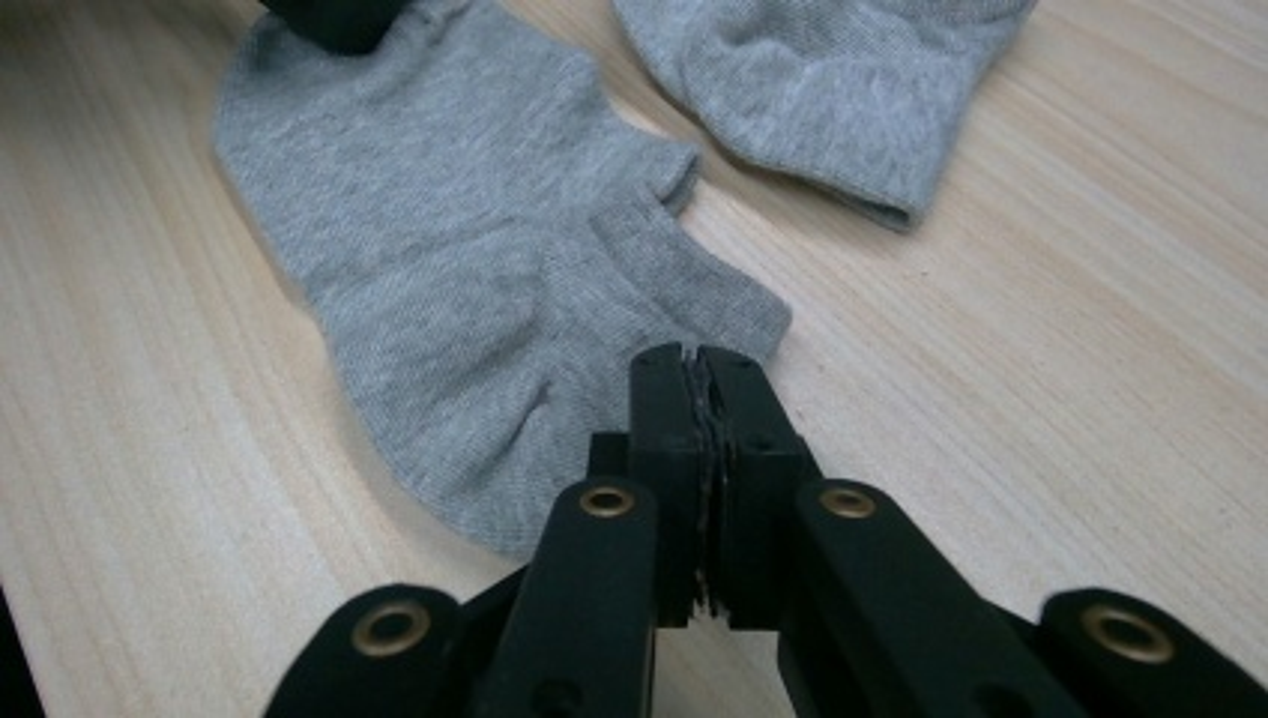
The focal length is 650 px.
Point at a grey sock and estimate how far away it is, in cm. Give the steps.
Position in the image: (465, 201)
Endpoints: (324, 329), (648, 136)
Apparent size = sqrt((648 - 324)^2 + (329 - 136)^2) = 377 px
Real size: about 7.7 cm
Distance = focal length * real size / apparent size = 650 * 7.7 / 377 = 13.3 cm
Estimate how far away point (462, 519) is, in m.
0.09
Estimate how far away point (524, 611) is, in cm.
5.3
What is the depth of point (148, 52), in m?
0.16
